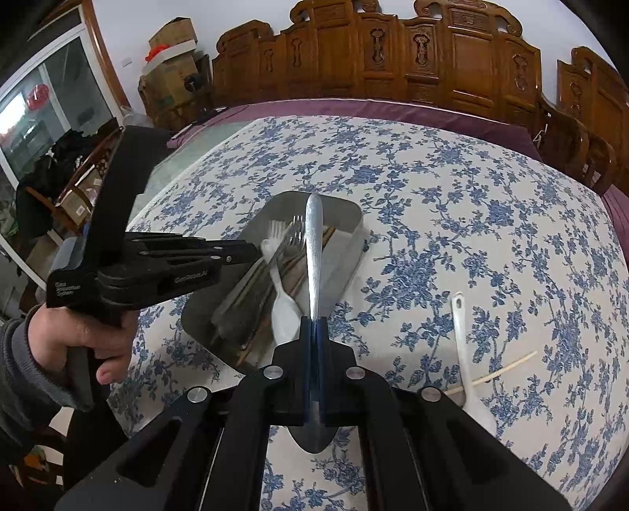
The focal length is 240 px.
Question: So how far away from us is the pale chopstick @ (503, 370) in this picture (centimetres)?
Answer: roughly 16.6 centimetres

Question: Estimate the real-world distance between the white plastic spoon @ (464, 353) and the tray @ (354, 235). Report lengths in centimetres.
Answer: roughly 16.3 centimetres

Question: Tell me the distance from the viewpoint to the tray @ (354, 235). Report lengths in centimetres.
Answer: roughly 23.7 centimetres

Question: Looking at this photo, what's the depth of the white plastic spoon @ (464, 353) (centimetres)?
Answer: roughly 18.9 centimetres

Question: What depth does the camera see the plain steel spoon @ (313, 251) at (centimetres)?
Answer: roughly 14.7 centimetres

